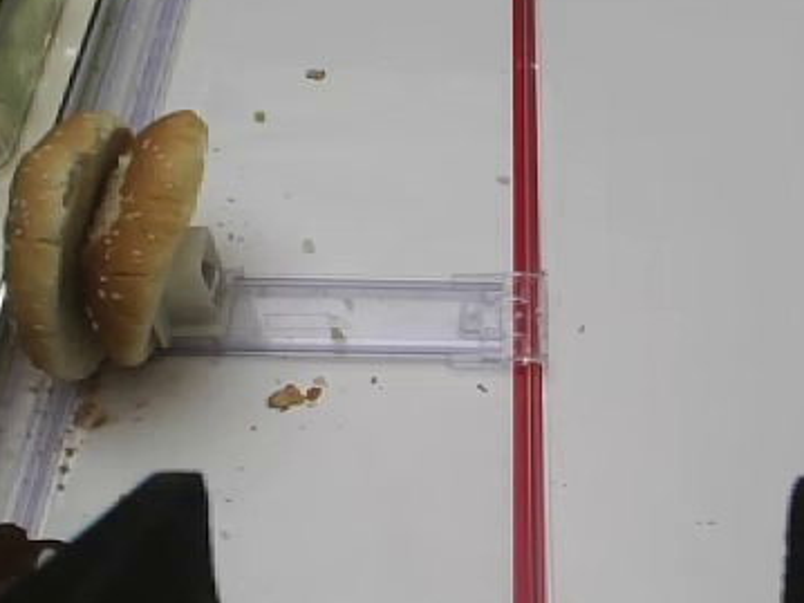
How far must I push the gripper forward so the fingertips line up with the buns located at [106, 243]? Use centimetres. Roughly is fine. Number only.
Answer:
22
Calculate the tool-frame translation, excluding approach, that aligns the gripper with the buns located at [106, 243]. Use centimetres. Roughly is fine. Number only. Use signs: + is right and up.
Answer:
(-12, -5)
